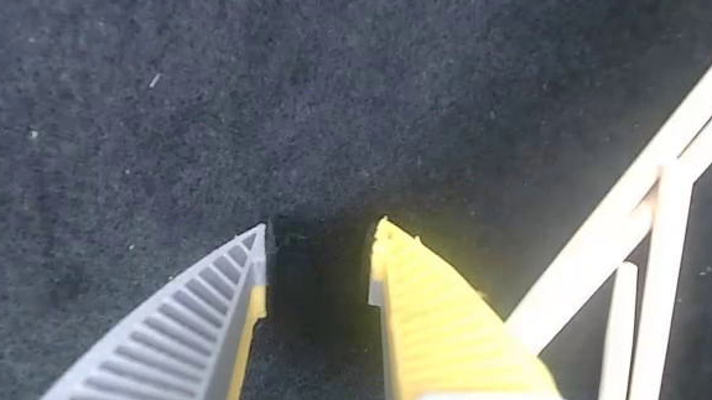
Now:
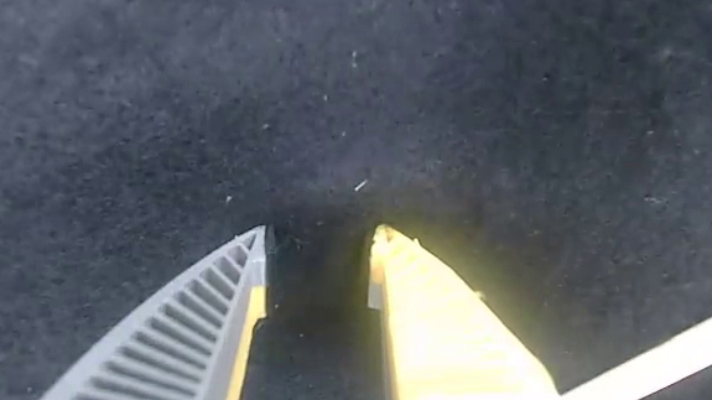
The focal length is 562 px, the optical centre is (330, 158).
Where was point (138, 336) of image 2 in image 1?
on the gripper
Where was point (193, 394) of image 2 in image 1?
on the gripper
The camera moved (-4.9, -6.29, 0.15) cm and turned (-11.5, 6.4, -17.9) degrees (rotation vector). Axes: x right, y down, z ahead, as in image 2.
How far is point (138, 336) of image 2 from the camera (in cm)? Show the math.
Same point in image 1: it moves with the camera, so can't triangulate
Depth ≈ 8.9 cm
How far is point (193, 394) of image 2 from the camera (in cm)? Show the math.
Same point in image 1: it moves with the camera, so can't triangulate
Depth ≈ 8.0 cm
